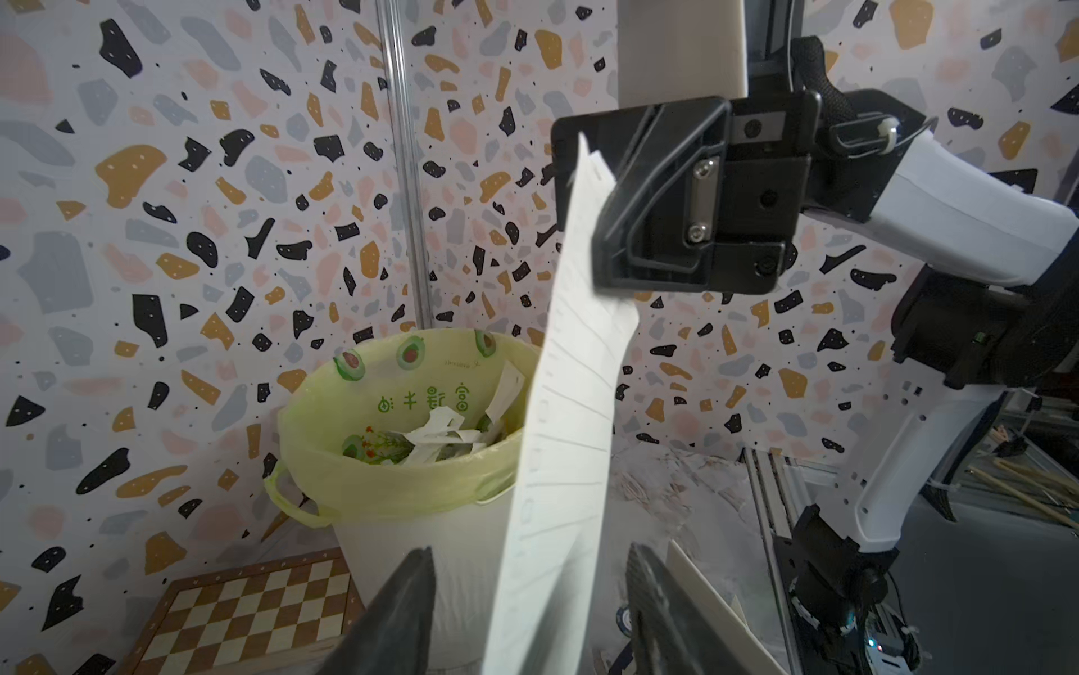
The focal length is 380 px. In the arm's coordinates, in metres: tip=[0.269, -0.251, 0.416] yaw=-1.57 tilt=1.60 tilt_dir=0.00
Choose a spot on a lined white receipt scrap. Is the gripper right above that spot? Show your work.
Lined white receipt scrap: pixel (556, 512)
Where the gripper would land: (533, 565)
Offset right in the picture ≈ 0.006 m
Offset up in the picture ≈ 0.008 m
Picture right, in the arm's axes = (cos(yaw), sin(yaw)) = (cos(-1.57), sin(-1.57)) = (0.001, -1.000)
Picture up, in the arm's axes = (-sin(yaw), cos(yaw)) = (1.000, 0.001)
Move = offset right * picture right + offset up * picture up = 0.006 * (0.001, -1.000) + 0.008 * (1.000, 0.001) = (0.008, -0.006) m
New position = tip + move = (0.269, -0.251) + (0.008, -0.006) = (0.277, -0.257) m
Distance to move = sqrt(0.008^2 + (-0.006)^2) = 0.010 m
Lined up (within 0.02 m)? 0.010 < 0.02, so yes
